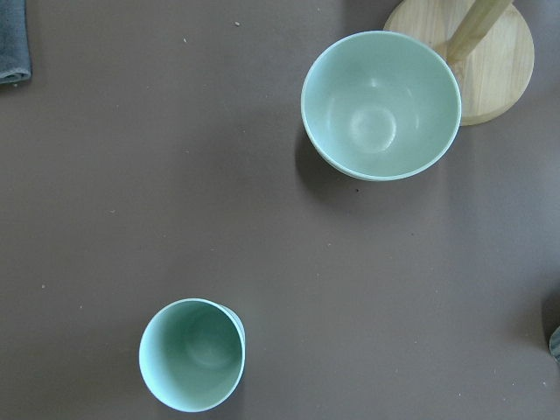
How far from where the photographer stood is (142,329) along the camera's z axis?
0.371 metres

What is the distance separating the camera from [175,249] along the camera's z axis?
0.382 meters

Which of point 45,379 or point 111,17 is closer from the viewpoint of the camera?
point 45,379

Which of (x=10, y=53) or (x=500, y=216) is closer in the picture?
(x=500, y=216)

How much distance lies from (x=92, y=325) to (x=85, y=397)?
0.062m

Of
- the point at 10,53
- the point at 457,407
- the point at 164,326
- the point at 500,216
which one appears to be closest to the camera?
the point at 164,326

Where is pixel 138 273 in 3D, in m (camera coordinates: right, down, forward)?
(-0.133, 0.061, 0.379)

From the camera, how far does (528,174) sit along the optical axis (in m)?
0.385

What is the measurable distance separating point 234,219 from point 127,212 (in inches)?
4.11

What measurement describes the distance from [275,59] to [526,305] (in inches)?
13.14

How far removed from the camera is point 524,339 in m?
0.360

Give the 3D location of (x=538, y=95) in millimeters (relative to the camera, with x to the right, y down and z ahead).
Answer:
(254, -112, 398)

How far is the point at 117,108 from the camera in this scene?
408mm

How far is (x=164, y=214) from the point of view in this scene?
38.8 cm

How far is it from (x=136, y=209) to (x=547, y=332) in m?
0.394

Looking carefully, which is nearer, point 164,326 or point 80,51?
point 164,326

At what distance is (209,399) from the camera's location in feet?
0.967

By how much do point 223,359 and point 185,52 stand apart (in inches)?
11.96

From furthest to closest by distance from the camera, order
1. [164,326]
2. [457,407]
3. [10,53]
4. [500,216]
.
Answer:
[10,53] > [500,216] > [457,407] > [164,326]

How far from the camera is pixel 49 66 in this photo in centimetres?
41.8

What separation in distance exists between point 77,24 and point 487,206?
1.490 ft

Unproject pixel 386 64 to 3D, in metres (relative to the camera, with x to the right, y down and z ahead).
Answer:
(0.097, -0.133, 0.372)

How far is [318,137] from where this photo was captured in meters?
0.362
